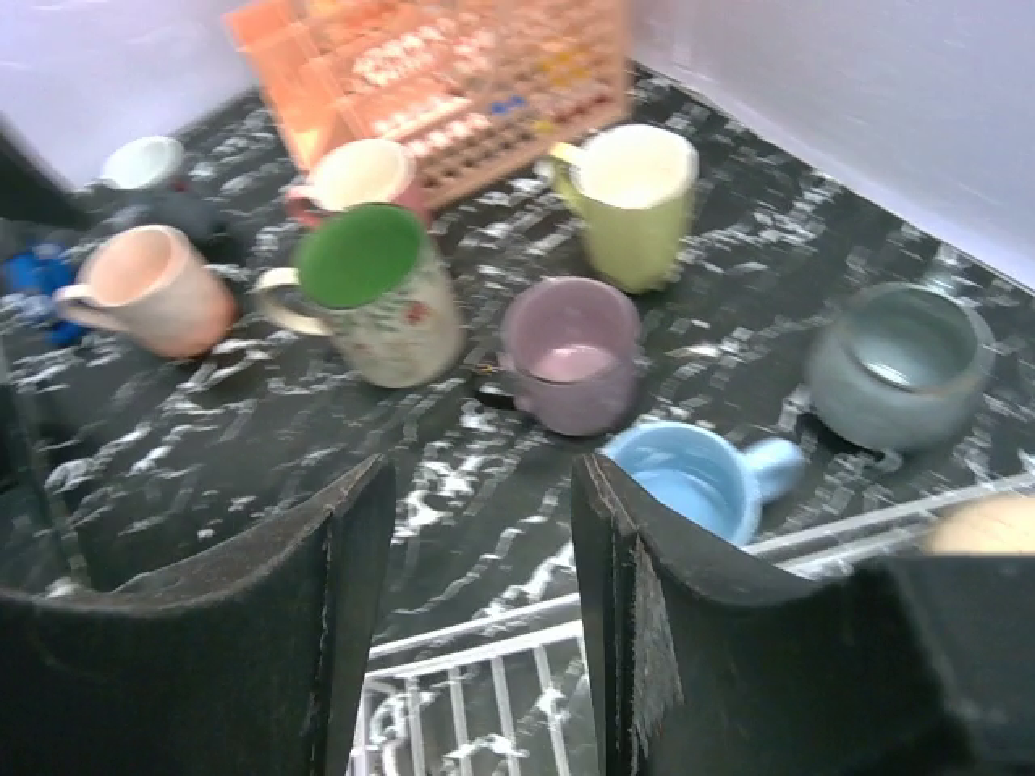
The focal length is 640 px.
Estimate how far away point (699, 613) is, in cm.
6.4
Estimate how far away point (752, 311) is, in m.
0.508
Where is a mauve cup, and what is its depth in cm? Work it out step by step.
Pixel: (570, 335)
Edge pixels: (540, 420), (595, 282)
Apparent size = √((595 − 540)² + (420 − 282)²) = 149 px
Actual size ≈ 10.5 cm
Distance = focal length × actual size / apparent size = 640 × 10.5 / 149 = 45.1 cm
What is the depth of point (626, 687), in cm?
10.1
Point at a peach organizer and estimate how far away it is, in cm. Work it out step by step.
Pixel: (364, 60)
Edge pixels: (267, 103), (628, 103)
Apparent size = 628 − 267 = 361 px
Actual size ≈ 38.9 cm
Distance = focal length × actual size / apparent size = 640 × 38.9 / 361 = 69.0 cm
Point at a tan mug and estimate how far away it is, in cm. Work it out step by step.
Pixel: (146, 286)
Edge pixels: (133, 337), (174, 230)
Apparent size = √((174 − 133)² + (337 − 230)²) = 115 px
Actual size ≈ 9.8 cm
Distance = focal length × actual size / apparent size = 640 × 9.8 / 115 = 54.5 cm
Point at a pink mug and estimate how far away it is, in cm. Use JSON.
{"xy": [364, 170], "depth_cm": 52.5}
